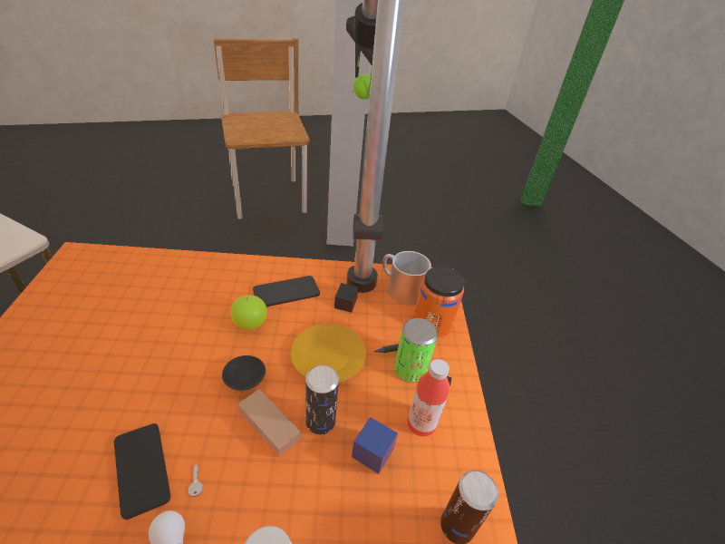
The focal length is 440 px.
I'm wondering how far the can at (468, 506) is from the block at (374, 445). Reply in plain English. Estimated: 18.0 cm.
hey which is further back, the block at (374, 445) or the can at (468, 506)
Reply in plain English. That's the block.
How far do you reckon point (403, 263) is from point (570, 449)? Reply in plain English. Somewhere around 110.7 cm.
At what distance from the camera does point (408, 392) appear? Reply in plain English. Around 85.6 cm.
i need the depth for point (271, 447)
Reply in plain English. I'd estimate 74.4 cm.
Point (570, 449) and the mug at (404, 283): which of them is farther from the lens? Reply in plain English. Point (570, 449) is more distant.
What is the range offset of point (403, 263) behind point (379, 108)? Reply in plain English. 27.2 cm more distance.
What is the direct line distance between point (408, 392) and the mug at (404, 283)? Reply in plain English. I'd say 25.1 cm.
